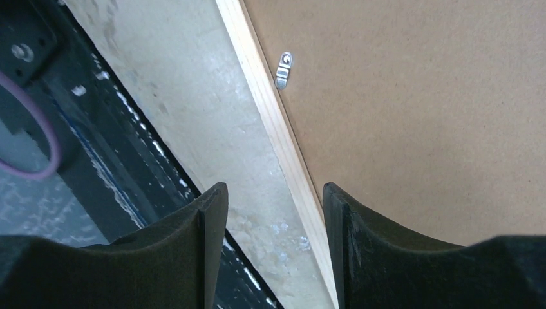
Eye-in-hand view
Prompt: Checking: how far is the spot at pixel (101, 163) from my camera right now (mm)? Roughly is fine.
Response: 248 millimetres

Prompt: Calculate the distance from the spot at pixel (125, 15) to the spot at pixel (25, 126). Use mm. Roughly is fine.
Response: 151 millimetres

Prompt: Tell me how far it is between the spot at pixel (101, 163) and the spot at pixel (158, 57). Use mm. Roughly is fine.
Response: 111 millimetres

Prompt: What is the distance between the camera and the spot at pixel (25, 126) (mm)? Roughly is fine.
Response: 259 millimetres

